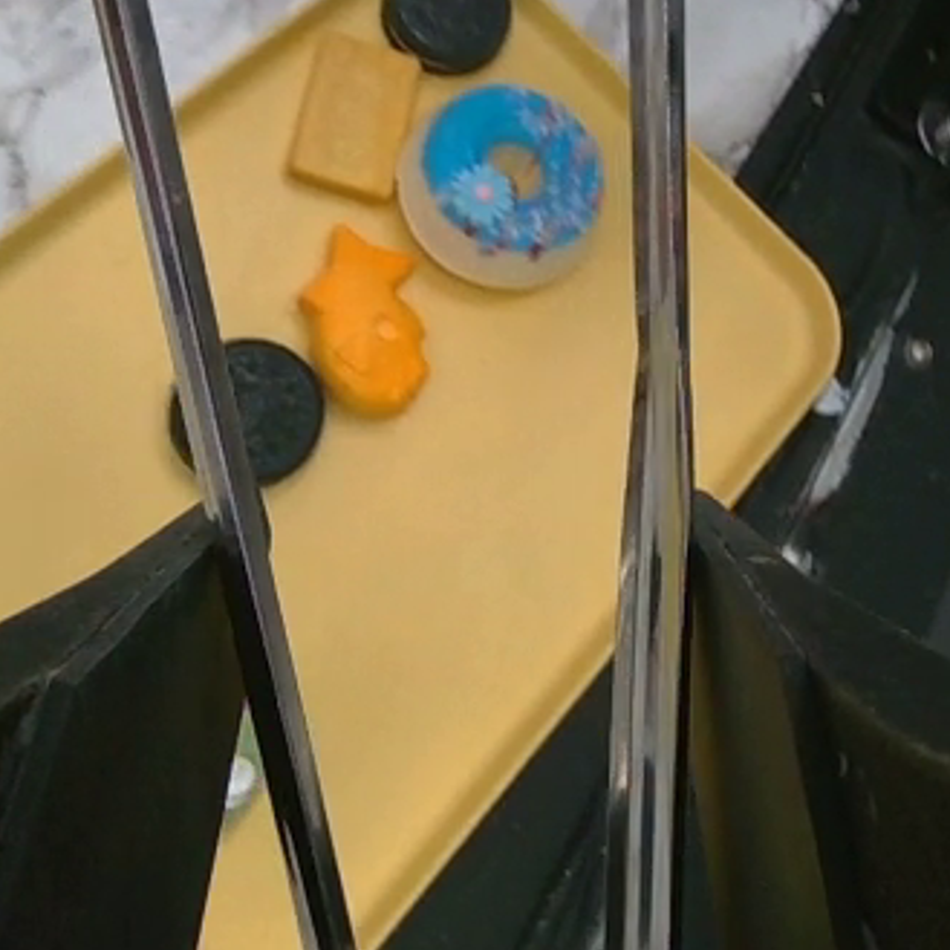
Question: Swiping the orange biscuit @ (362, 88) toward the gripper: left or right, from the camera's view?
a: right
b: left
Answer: a

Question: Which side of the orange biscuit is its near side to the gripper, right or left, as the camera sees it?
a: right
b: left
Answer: a

